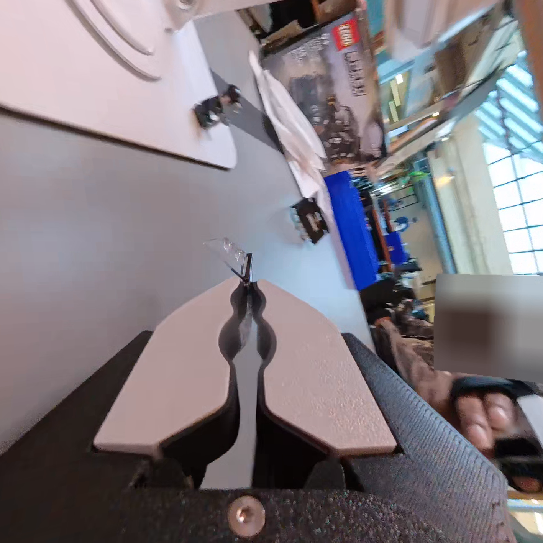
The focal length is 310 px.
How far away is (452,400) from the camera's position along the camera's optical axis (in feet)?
0.890

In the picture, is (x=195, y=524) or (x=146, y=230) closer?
(x=195, y=524)

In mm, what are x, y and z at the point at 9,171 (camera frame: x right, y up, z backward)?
(-89, 33, -103)

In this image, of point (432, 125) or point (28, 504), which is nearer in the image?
point (28, 504)

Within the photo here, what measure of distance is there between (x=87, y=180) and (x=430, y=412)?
14.9 centimetres

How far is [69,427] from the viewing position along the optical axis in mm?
60

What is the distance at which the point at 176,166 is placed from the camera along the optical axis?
0.200 metres

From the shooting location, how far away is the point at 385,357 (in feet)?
3.249

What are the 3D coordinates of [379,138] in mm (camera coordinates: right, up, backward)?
(195, 236, -611)

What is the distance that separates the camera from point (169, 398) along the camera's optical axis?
0.225 ft

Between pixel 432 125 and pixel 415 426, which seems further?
pixel 432 125

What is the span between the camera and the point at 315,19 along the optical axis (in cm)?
50.2

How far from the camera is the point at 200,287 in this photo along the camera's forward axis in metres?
0.183

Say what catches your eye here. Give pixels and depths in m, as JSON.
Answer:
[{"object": "lego box", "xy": [334, 95], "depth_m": 0.539}]

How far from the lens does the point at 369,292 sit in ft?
3.973

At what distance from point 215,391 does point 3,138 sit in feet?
0.371

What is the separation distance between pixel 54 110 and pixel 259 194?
0.704ft

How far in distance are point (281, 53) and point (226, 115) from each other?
0.327 metres
